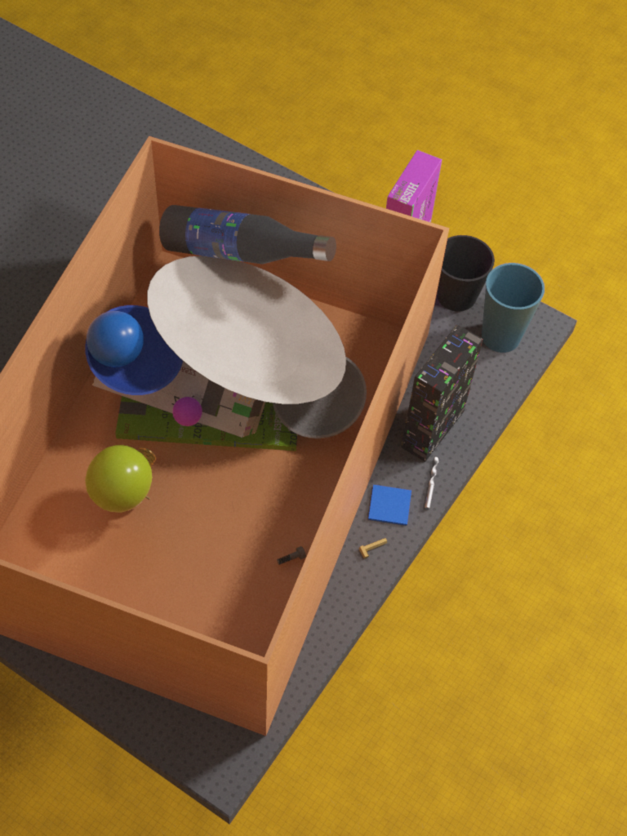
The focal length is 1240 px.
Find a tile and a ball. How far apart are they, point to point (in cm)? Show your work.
Tile: at (389, 504), depth ≈ 155.0 cm
Ball: at (187, 411), depth ≈ 148.9 cm
Offset across the image ≈ 27.3 cm
Depth offset = 155.0 − 148.9 = 6.1 cm
Straight-line distance = √(offset across the image² + depth offset²) = √(27.3² + 6.1²) = 28.0 cm
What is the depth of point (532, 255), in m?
2.726
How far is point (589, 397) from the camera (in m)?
2.531
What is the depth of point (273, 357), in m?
1.545
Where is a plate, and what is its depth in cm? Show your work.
Position in the image: (246, 330)
Opposite edges: (152, 280), (341, 379)
Span in pixels = √((341 − 152)² + (379 − 280)²) = 213 px
True span ≈ 26.2 cm
Distance = focal length × true span / span in pixels = 1240 × 26.2 / 213 = 152.5 cm
